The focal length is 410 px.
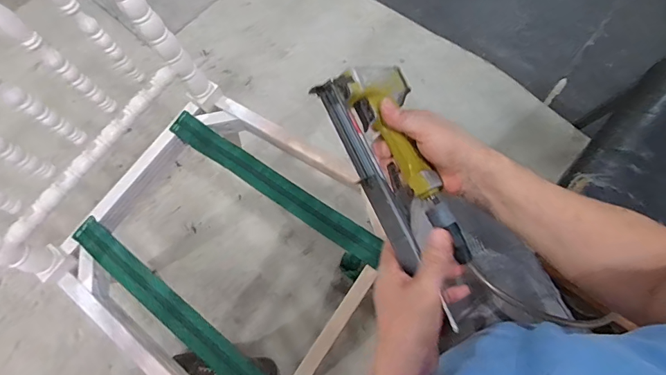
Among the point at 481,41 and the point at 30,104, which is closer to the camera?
the point at 30,104

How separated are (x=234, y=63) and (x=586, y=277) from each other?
116.0 centimetres

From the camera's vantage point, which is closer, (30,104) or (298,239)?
(30,104)

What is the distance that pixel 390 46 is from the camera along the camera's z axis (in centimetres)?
126.3

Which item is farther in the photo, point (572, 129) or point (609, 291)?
point (572, 129)

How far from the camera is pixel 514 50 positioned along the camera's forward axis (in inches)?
49.95

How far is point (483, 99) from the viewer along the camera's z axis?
1200mm

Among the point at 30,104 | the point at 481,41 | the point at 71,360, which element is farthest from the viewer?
the point at 481,41

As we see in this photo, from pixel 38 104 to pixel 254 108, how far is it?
0.695 m

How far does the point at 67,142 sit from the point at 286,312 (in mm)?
661

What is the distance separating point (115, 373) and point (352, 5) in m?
1.233

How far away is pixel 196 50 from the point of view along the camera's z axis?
1.315 meters

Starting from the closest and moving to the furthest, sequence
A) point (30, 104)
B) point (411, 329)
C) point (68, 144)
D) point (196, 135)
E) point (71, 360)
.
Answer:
point (411, 329), point (30, 104), point (68, 144), point (196, 135), point (71, 360)

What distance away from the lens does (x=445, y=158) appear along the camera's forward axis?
454mm

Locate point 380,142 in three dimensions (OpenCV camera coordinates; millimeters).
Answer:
(57, -54, 491)

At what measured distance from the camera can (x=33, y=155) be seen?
575mm

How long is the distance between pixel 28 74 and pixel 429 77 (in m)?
1.002

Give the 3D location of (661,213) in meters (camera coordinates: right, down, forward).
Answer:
(0.521, 0.041, 0.642)

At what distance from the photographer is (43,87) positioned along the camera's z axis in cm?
53.6

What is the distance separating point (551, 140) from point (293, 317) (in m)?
0.863

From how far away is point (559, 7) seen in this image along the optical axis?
1241mm

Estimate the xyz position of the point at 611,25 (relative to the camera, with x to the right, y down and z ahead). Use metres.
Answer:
(0.830, -0.481, 1.195)

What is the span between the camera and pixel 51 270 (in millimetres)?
676
